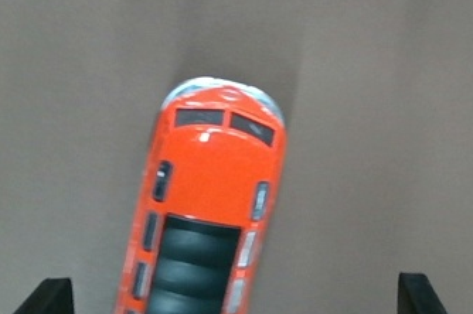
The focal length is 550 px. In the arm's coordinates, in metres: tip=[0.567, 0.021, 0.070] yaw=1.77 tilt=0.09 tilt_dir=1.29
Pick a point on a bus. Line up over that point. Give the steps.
Bus: at (198, 246)
Spot straight below the gripper: (237, 249)
Error right in the image ≈ -0.014 m
Error up in the image ≈ 0.003 m
Image right, in the arm's axes = (cos(yaw), sin(yaw)) = (cos(1.77), sin(1.77)) = (-0.198, 0.980)
Image up, in the arm's axes = (-sin(yaw), cos(yaw)) = (-0.980, -0.198)
Move = error right × image right + error up × image up = -0.014 × (-0.198, 0.980) + 0.003 × (-0.980, -0.198) = (0.000, -0.014) m
Target = tip + move = (0.567, 0.021) + (0.000, -0.014) = (0.567, 0.007) m
Distance to move = √(0.000² + (-0.014)²) = 0.014 m
Already lined up (within 0.02 m)? 0.014 < 0.02, so yes
